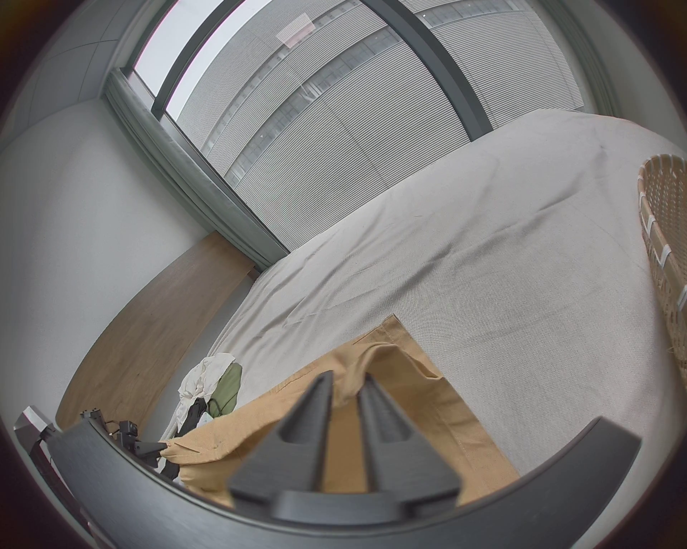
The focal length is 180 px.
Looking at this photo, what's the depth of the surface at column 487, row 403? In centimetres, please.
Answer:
Roughly 11.1 centimetres from the viewpoint.
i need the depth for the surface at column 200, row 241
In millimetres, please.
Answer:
1025 millimetres or so.
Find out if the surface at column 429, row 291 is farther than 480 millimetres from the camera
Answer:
no
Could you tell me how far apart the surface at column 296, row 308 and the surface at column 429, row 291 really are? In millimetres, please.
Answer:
Straight line: 343 millimetres.
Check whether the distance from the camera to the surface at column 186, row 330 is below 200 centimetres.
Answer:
yes
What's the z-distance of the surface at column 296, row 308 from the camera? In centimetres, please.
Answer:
Around 47.9 centimetres.
